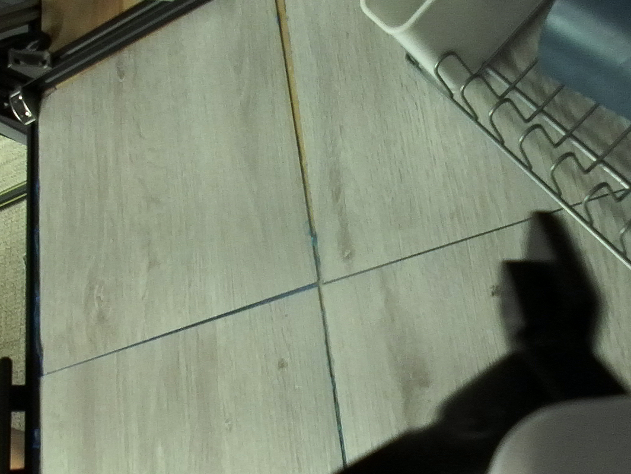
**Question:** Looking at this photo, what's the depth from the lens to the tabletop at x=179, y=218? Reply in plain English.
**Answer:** Along the camera's viewing axis, the tabletop at x=179, y=218 is 568 mm out.

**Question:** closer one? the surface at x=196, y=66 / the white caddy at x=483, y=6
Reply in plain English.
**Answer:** Between the surface at x=196, y=66 and the white caddy at x=483, y=6, the one closer to the camera is the white caddy at x=483, y=6.

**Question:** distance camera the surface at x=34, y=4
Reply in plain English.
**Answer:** The surface at x=34, y=4 lies at roughly 755 mm from the camera.

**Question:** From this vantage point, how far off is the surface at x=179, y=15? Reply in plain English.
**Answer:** The surface at x=179, y=15 appears at a camera distance of 629 mm.

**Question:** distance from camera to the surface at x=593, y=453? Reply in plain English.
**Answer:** In this image, the depth of the surface at x=593, y=453 is roughly 72 mm.

